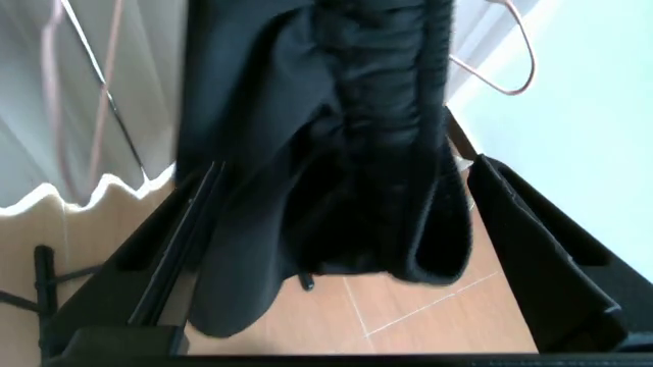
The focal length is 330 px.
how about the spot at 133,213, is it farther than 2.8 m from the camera no
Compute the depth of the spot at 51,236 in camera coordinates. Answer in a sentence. Seen from the camera, the spot at 51,236 lies at a depth of 1.075 m.
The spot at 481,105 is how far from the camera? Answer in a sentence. The spot at 481,105 has a depth from the camera of 1.552 m.
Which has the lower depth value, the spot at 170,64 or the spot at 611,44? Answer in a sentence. Out of the spot at 170,64 and the spot at 611,44, closest to the camera is the spot at 170,64.
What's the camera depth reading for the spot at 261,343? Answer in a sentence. The camera sees the spot at 261,343 at a depth of 1.080 m.
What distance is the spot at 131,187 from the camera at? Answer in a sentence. Relative to the camera, the spot at 131,187 sits at a depth of 1.171 m.
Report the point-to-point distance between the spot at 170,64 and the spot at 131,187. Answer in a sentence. The segment joining the spot at 170,64 and the spot at 131,187 has a length of 0.525 m.
